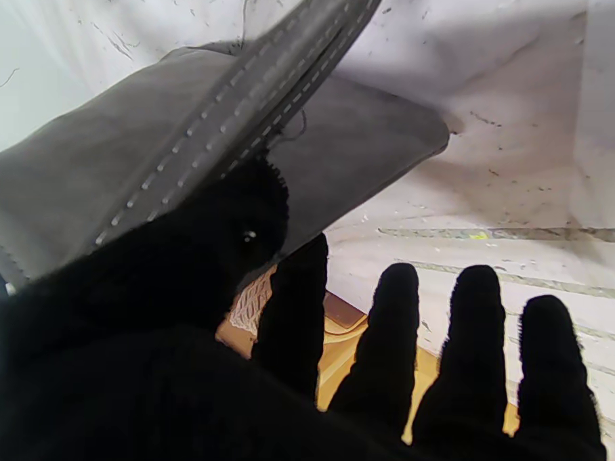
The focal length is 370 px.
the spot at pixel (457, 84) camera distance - 0.145 metres
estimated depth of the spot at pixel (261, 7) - 0.196 metres
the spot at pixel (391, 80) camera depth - 0.169 metres
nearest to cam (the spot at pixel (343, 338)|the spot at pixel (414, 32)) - the spot at pixel (414, 32)
